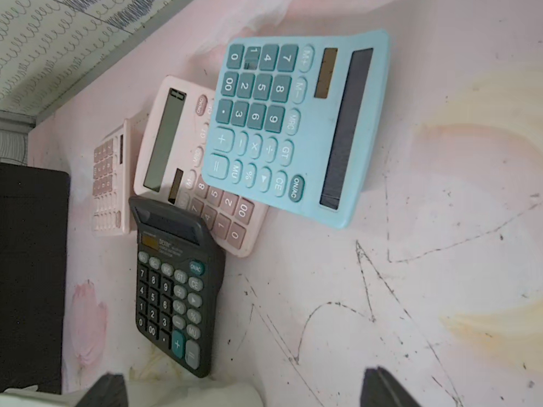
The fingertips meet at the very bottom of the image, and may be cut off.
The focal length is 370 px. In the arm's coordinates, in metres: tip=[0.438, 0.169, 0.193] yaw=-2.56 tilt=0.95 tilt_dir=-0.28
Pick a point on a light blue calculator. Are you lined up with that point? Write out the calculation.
Light blue calculator: at (301, 89)
Where the gripper would land if lowered straight down: (436, 319)
Gap right in the image ≈ -0.067 m
Gap up in the image ≈ 0.144 m
Image right, in the arm's axes = (cos(yaw), sin(yaw)) = (cos(-2.56), sin(-2.56)) = (-0.836, -0.549)
Image up, in the arm's axes = (-sin(yaw), cos(yaw)) = (0.549, -0.836)
Move = gap right × image right + gap up × image up = -0.067 × (-0.836, -0.549) + 0.144 × (0.549, -0.836) = (0.135, -0.084) m
Target = tip + move = (0.438, 0.169) + (0.135, -0.084) = (0.573, 0.085) m
Distance to move = √(0.135² + (-0.084)²) = 0.159 m
Lined up (within 0.02 m)? 0.159 ≥ 0.02, so no
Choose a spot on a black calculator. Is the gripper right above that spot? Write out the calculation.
Black calculator: at (181, 255)
Where the gripper would land if lowered straight down: (436, 319)
Gap right in the image ≈ -0.207 m
Gap up in the image ≈ 0.036 m
Image right, in the arm's axes = (cos(yaw), sin(yaw)) = (cos(-2.56), sin(-2.56)) = (-0.836, -0.549)
Image up, in the arm's axes = (-sin(yaw), cos(yaw)) = (0.549, -0.836)
Move = gap right × image right + gap up × image up = -0.207 × (-0.836, -0.549) + 0.036 × (0.549, -0.836) = (0.193, 0.084) m
Target = tip + move = (0.438, 0.169) + (0.193, 0.084) = (0.631, 0.253) m
Distance to move = √(0.193² + 0.084²) = 0.210 m
Lined up (within 0.02 m)? 0.210 ≥ 0.02, so no
